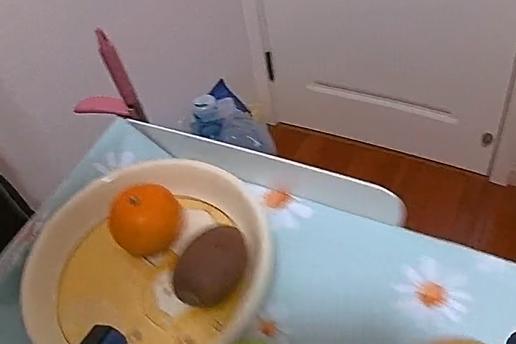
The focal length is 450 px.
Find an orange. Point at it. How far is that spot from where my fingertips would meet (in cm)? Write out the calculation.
Where the fingertips would meet: pixel (317, 327), depth ~ 12.9 cm
Orange: pixel (144, 219), depth ~ 30.9 cm
Ahead = object depth - fingertip depth = 30.9 - 12.9 = 18.0 cm
Right of the fingertips ~ -12.4 cm
Down from the fingertips ~ -2.6 cm
Straight-line distance = sqrt(ahead**2 + right**2 + down**2) = sqrt(18.0**2 + (-12.4)**2 + (-2.6)**2) = 22.0 cm
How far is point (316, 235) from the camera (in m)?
0.34
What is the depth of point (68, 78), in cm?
78.5
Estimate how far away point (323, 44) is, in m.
1.27
